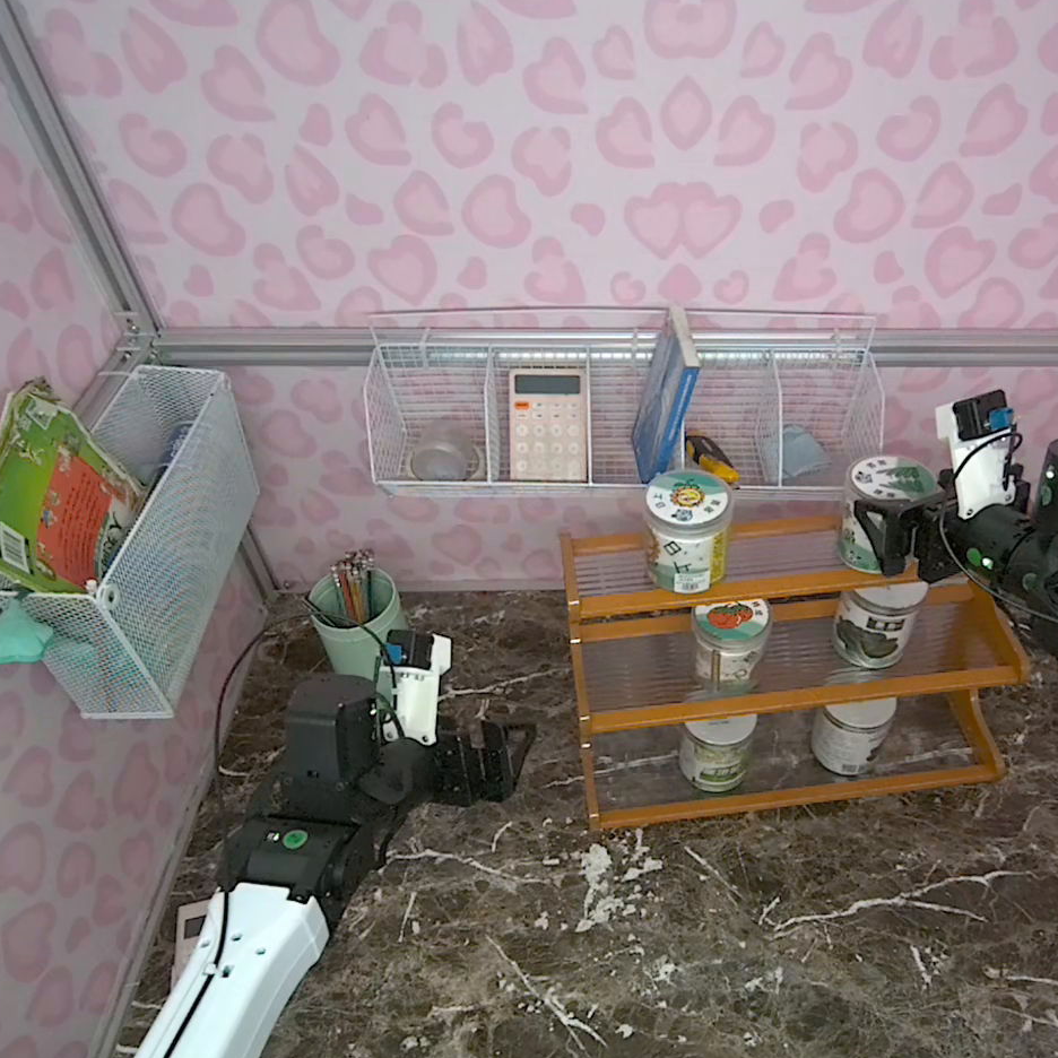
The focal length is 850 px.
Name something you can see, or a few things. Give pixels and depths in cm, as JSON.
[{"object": "mint green star toy", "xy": [14, 635], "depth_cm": 63.7}, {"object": "coloured pencils bundle", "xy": [353, 570], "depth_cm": 100.8}, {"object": "white mesh side basket", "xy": [123, 644], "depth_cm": 73.8}, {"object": "blue book", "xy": [671, 384], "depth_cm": 87.3}, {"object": "white pink calculator", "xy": [551, 438], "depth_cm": 96.1}, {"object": "green red snack bag", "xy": [57, 509], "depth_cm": 75.1}]
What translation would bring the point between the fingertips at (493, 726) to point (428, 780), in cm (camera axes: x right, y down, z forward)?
-3.4, 3.4, -10.9
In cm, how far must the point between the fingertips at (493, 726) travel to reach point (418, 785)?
13.2
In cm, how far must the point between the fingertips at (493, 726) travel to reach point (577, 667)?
14.8
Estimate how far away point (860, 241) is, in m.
0.909
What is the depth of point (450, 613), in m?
1.205
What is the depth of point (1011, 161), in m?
0.848
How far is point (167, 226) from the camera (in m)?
0.885
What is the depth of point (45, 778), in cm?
82.7
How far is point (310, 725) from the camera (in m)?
0.569
